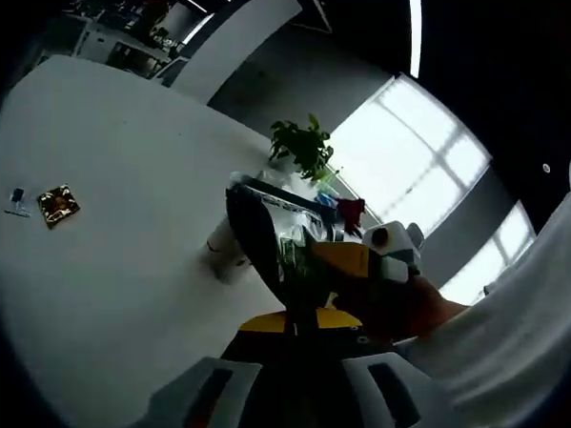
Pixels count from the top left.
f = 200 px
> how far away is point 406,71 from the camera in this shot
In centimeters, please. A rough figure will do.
Maybe 193 cm.
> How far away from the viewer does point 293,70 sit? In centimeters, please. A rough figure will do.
The depth is 259 cm.
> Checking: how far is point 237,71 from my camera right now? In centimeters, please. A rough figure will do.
It's about 292 cm away.
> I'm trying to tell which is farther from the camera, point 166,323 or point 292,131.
Point 292,131 lies farther out.
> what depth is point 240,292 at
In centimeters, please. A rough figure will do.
It's roughly 32 cm from the lens.
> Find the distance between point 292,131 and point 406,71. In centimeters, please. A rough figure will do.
About 246 cm.
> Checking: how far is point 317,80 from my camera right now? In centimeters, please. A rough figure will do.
The camera is 246 cm from point 317,80.
